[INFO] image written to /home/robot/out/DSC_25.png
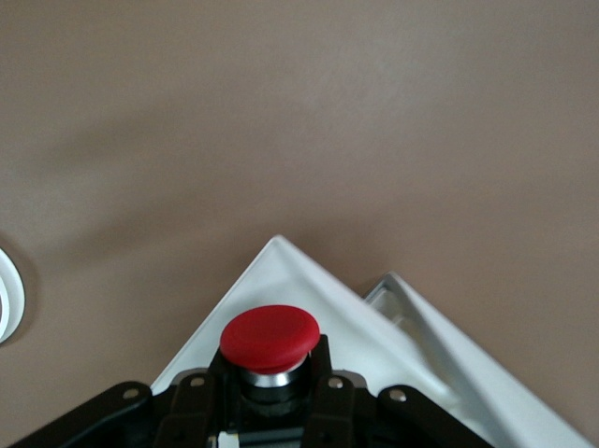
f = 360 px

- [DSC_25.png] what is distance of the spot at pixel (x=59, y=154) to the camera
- 38.8 centimetres.
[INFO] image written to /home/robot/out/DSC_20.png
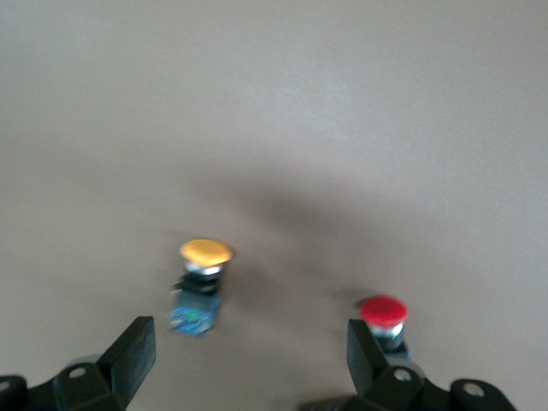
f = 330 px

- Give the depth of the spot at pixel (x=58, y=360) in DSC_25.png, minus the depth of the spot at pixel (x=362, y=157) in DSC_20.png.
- 15.6 centimetres.
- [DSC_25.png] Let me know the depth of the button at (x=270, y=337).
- 13.8 centimetres.
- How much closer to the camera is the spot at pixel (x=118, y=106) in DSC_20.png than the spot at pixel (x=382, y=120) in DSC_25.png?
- 8.9 centimetres.
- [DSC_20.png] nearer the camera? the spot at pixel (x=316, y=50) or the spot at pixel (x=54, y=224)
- The spot at pixel (x=316, y=50).
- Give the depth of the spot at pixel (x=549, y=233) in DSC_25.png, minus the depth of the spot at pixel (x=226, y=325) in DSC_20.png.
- 7.9 centimetres.
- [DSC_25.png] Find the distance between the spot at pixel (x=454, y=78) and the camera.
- 36.6 centimetres.
